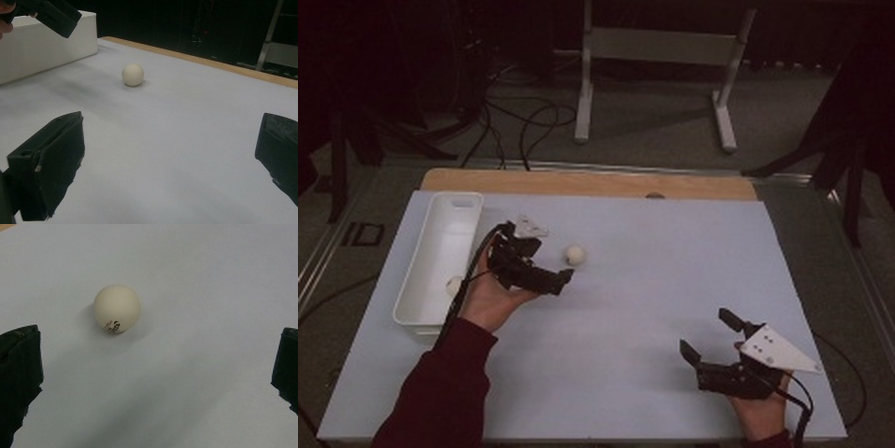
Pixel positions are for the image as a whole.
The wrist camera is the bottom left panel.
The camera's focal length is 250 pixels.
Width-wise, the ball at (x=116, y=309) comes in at 3.8cm.
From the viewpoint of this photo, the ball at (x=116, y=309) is 19.6cm away.
